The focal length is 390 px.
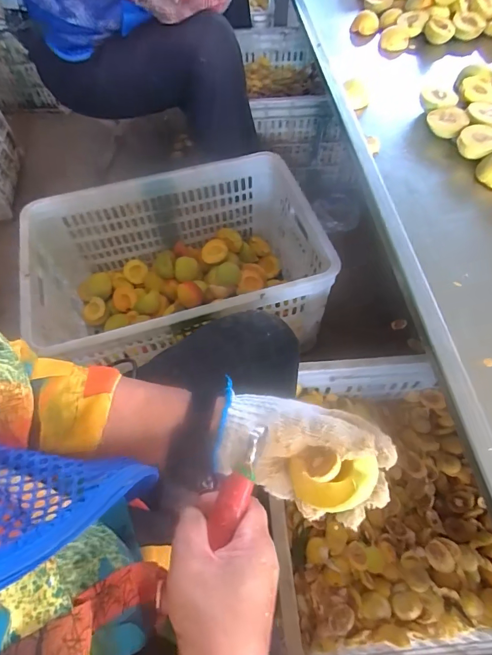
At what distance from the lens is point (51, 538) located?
0.182 m

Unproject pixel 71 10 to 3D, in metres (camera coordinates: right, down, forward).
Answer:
(-0.336, -0.610, 0.747)

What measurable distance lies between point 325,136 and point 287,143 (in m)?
0.098

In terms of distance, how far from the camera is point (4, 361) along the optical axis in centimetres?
26.3

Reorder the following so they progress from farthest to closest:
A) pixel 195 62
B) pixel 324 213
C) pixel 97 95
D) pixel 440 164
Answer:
pixel 324 213
pixel 97 95
pixel 195 62
pixel 440 164

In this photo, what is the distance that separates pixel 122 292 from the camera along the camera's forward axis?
2.891ft

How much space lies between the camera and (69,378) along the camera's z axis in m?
0.298

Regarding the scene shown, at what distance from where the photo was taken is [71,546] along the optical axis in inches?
9.36

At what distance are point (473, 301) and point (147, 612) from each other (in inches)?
17.83

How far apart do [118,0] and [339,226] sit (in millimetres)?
661

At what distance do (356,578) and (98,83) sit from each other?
1.035 meters

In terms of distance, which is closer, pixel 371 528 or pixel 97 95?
pixel 371 528

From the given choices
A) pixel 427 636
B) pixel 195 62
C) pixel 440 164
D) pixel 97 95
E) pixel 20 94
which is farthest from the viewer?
pixel 20 94

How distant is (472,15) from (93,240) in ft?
2.901

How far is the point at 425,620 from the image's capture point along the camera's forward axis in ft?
1.523

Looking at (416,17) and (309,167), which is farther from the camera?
(309,167)

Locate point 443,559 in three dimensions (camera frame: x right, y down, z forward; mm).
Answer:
(257, 302, 506)

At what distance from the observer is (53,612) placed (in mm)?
185

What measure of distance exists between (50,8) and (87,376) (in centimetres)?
83.3

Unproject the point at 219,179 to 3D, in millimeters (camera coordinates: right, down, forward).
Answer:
(-56, -314, 821)

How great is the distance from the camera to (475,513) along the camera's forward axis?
564 millimetres

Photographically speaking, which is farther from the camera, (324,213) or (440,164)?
(324,213)

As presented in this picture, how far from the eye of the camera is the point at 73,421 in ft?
0.936
